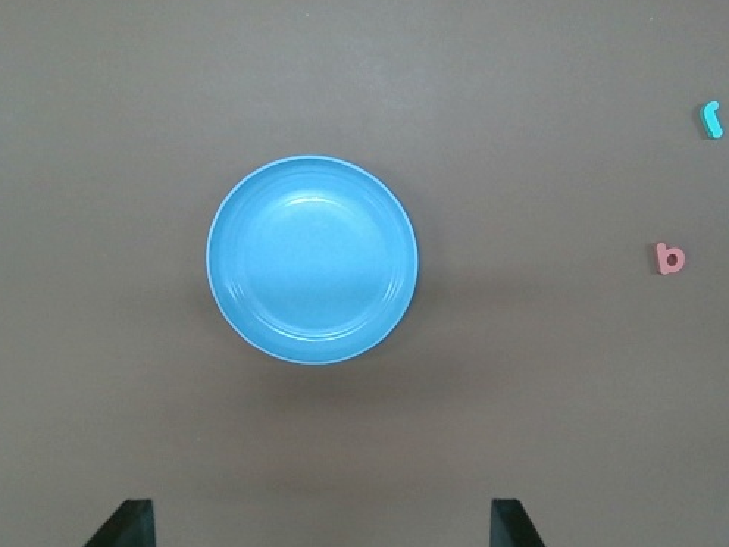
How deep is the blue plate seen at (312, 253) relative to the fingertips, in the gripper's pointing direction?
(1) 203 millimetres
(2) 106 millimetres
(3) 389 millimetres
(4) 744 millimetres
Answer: 3
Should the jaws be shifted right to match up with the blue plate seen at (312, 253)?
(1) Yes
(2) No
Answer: 2
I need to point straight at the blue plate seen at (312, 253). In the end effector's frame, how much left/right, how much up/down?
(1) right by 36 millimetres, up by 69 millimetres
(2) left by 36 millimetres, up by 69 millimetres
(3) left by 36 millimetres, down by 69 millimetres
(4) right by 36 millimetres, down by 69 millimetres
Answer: 2
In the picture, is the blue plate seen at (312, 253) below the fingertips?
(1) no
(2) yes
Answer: 1
